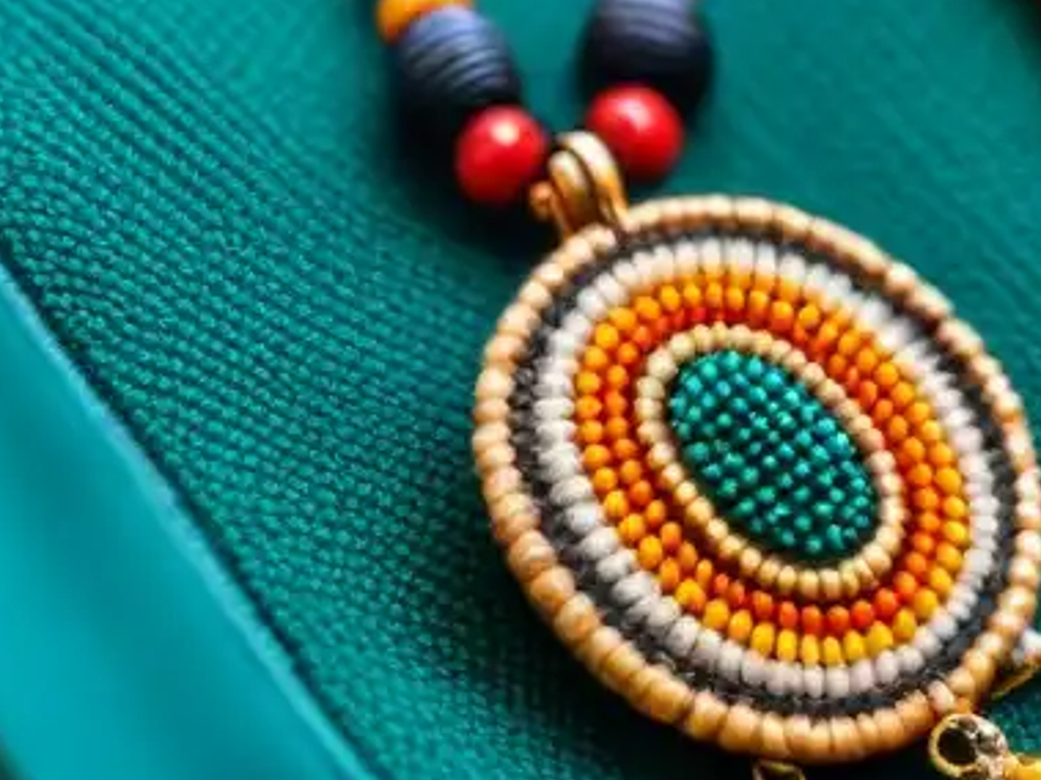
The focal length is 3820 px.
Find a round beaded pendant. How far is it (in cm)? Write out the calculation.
Position in the image: (762, 482)
Endpoints: (536, 273), (987, 687)
Apparent size = sqrt((987 - 536)^2 + (687 - 273)^2) = 612 px
True size: about 5.2 cm
Depth = focal length * true size / apparent size = 3820 * 5.2 / 612 = 32.5 cm
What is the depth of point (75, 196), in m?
0.328
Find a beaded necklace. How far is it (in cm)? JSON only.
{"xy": [902, 487], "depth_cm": 32.7}
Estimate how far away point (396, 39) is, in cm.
34.5
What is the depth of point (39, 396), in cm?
31.9
